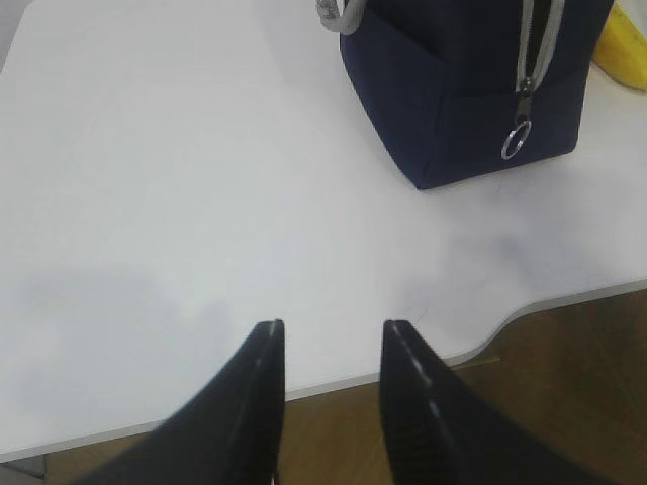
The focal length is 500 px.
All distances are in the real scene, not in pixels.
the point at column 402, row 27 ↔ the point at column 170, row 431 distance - 32.6 centimeters
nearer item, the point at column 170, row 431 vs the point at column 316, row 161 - the point at column 170, row 431
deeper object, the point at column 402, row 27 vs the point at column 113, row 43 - the point at column 113, row 43
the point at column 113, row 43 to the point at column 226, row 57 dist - 14.3 centimeters
